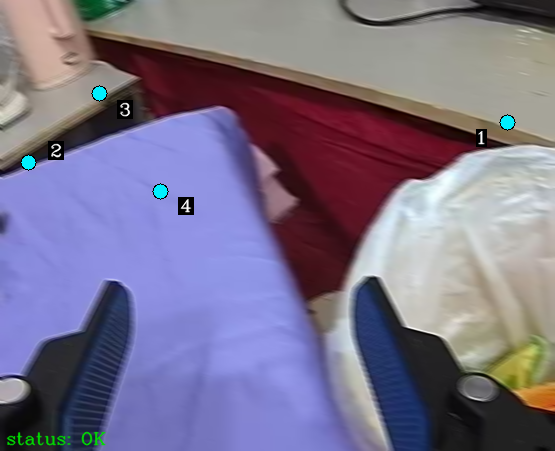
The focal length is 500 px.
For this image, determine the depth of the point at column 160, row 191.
47.6 cm

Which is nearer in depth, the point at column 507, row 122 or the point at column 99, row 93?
the point at column 507, row 122

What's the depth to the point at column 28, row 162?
71.7 cm

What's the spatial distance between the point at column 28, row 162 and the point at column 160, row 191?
37.3 cm

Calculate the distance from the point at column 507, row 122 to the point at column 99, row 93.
64.3 cm

